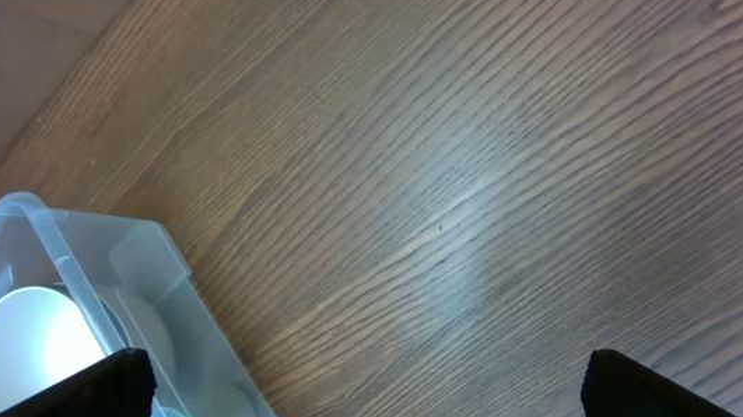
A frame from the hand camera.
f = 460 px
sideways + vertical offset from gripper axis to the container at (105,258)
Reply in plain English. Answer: Move 213mm left and 120mm down.
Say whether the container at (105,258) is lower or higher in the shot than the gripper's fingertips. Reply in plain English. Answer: The container at (105,258) is higher in the shot.
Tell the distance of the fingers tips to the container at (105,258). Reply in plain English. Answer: The gap is 349mm.
